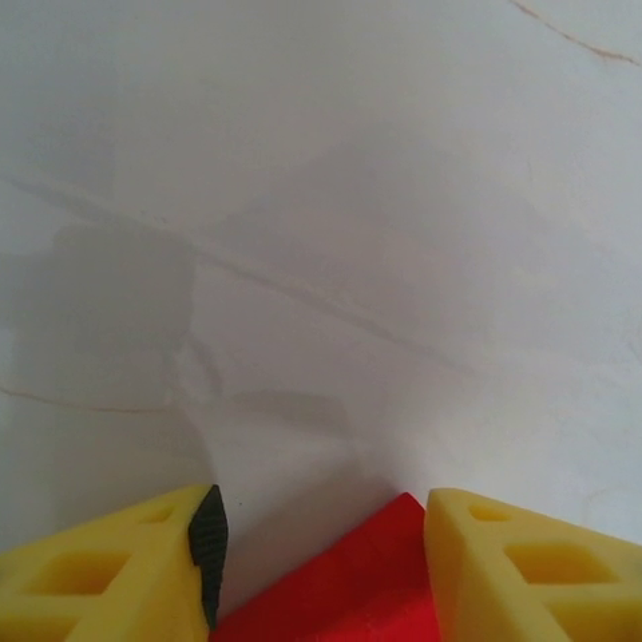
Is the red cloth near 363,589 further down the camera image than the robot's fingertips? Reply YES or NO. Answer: YES.
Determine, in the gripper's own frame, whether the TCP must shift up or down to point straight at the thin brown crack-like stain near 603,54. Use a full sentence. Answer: To aim directly at the thin brown crack-like stain near 603,54, the end effector must shift, in its own frame, up.
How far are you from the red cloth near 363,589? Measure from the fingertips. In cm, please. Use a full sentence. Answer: The distance from the fingertips to the red cloth near 363,589 is 1.5 cm.
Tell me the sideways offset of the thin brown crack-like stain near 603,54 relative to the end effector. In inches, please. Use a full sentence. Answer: I need to move sideways to line up with the thin brown crack-like stain near 603,54, and the move is 2.6 in to the right.
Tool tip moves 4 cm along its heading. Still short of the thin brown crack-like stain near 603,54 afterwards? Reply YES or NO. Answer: YES
